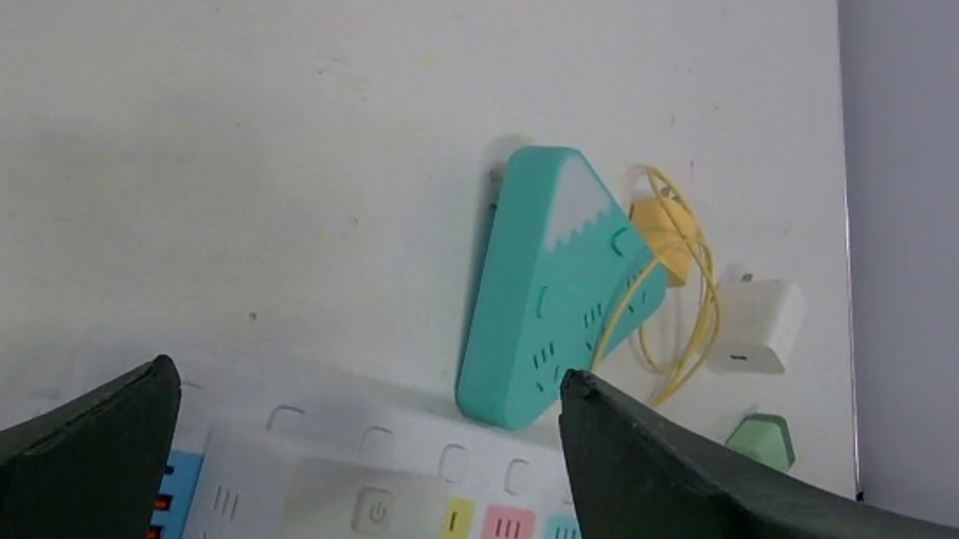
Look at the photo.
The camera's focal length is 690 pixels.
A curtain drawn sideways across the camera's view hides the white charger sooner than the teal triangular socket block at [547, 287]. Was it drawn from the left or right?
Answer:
right
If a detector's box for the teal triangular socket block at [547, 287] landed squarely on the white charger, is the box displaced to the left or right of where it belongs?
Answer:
right
